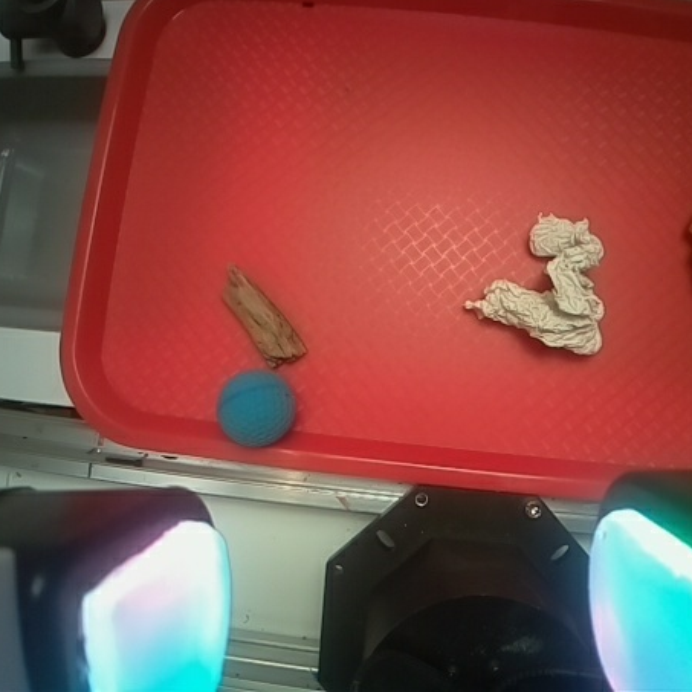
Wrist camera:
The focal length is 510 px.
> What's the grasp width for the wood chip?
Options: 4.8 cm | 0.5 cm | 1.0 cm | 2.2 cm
2.2 cm
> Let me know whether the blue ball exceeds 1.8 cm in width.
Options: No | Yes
Yes
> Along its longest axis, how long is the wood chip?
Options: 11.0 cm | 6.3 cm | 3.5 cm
6.3 cm
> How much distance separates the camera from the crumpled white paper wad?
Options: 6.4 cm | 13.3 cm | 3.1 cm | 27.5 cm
27.5 cm
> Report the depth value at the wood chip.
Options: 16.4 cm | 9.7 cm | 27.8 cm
27.8 cm
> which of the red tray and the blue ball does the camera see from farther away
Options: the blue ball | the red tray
the red tray
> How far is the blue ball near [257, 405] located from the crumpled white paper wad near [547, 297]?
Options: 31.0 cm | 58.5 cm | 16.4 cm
16.4 cm
